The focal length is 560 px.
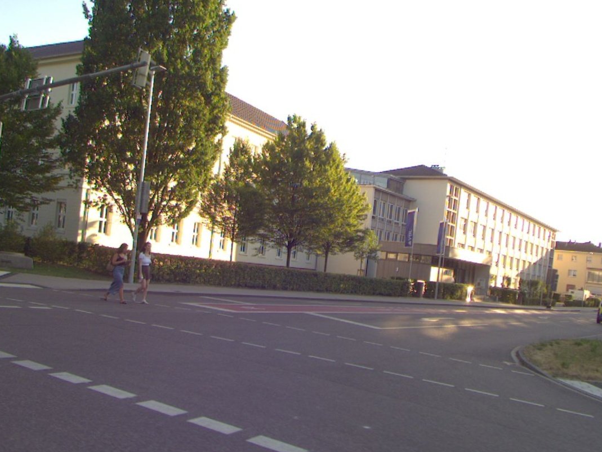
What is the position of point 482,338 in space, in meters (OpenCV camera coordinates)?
(6.29, 3.75, 19.11)

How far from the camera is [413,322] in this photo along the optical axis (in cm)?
2136

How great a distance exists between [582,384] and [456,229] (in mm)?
60632

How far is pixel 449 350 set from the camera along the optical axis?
14.4m

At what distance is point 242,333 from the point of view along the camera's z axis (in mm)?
12113

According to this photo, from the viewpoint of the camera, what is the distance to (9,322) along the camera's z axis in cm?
960

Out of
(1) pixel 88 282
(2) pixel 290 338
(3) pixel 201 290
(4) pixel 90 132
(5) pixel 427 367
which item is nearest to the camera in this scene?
(5) pixel 427 367

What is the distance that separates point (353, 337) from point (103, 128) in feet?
75.7

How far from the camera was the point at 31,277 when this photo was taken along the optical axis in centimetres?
1977

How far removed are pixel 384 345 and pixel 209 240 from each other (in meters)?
36.6

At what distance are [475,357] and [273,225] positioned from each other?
25028 millimetres

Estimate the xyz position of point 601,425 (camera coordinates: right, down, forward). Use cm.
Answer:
(426, 273, 773)

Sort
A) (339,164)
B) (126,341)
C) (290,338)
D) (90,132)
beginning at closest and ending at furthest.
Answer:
(126,341) → (290,338) → (90,132) → (339,164)

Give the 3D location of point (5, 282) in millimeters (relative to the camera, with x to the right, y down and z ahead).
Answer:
(-9518, 1754, 17707)

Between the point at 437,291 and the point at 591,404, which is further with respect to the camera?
the point at 437,291

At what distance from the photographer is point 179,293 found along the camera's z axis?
21839mm

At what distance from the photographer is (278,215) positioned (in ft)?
123

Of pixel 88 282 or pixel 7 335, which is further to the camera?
pixel 88 282

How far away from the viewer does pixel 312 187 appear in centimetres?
3769

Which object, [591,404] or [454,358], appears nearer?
[591,404]

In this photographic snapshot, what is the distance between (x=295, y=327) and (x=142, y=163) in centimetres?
1523

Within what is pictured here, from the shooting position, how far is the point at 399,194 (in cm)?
6666

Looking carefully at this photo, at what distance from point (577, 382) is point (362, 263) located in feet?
166
